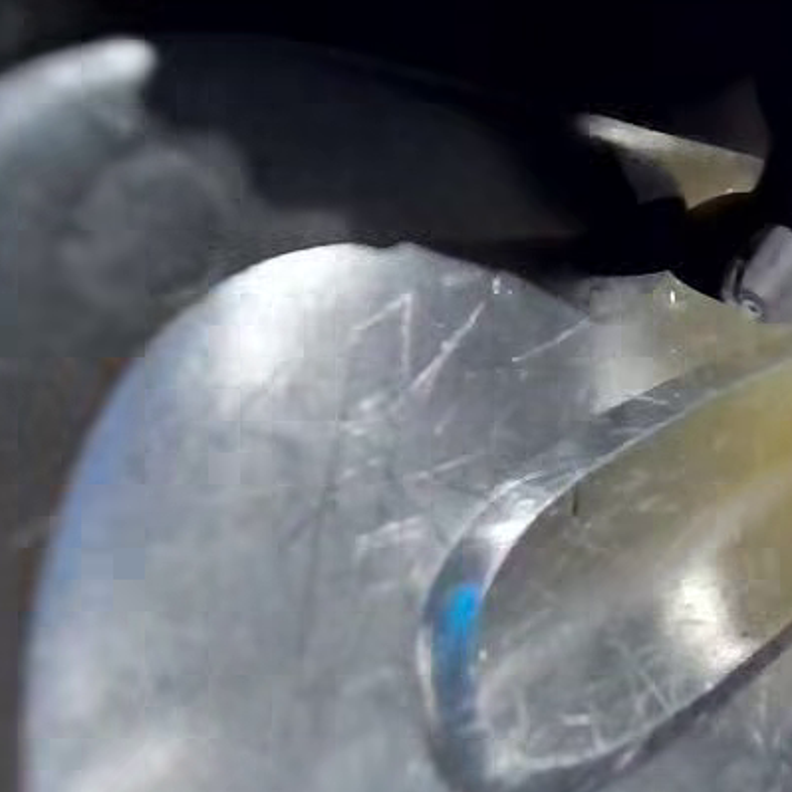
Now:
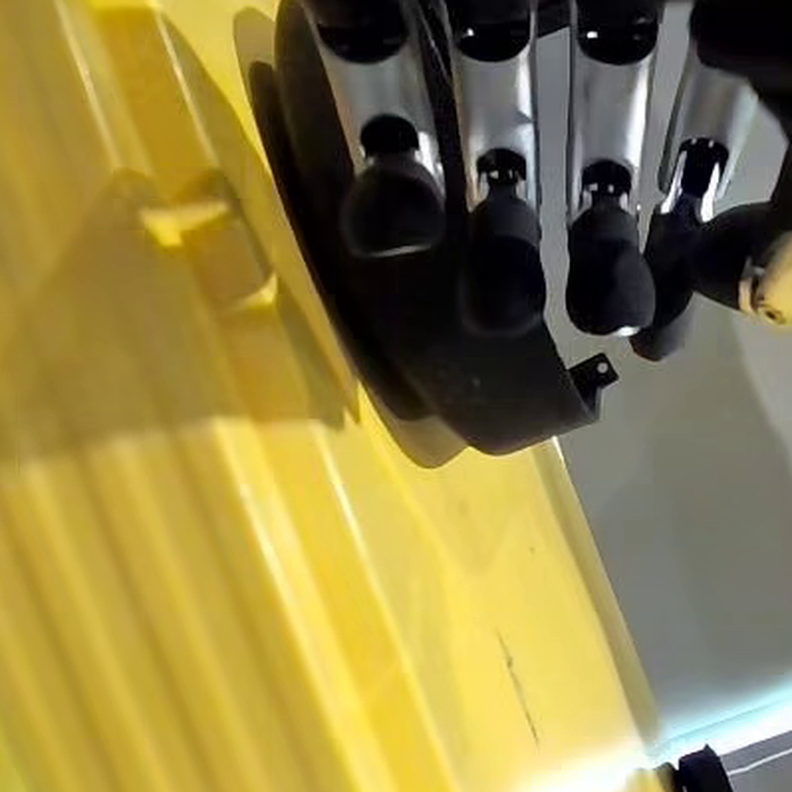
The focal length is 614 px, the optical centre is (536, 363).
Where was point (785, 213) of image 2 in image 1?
on the gripper
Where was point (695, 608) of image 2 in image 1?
out of view
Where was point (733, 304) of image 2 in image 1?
on the gripper
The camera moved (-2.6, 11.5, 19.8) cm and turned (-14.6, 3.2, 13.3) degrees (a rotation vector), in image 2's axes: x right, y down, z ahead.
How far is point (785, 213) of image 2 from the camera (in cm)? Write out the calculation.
Same point in image 1: it moves with the camera, so can't triangulate
Depth ≈ 8.3 cm
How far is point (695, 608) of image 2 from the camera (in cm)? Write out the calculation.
Same point in image 1: out of view, so can't triangulate
Depth ≈ 70.0 cm
